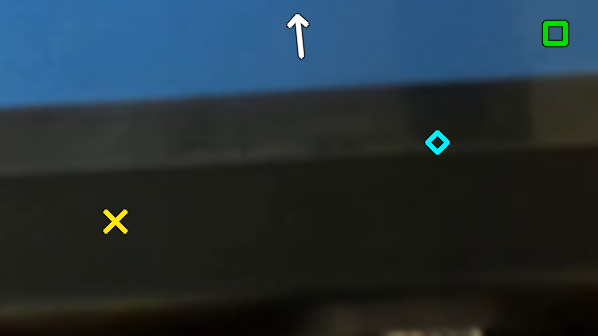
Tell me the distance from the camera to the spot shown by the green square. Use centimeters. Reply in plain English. Roughly 9.4 centimeters from the viewpoint.
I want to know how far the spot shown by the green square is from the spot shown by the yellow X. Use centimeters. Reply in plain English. Approximately 5.1 centimeters.
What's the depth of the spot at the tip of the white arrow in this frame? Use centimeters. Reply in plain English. The depth is 9.4 centimeters.
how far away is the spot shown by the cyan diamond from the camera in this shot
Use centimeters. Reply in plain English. It's about 8.9 centimeters away.
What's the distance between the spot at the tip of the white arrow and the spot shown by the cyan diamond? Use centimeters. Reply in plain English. The distance is about 2.1 centimeters.
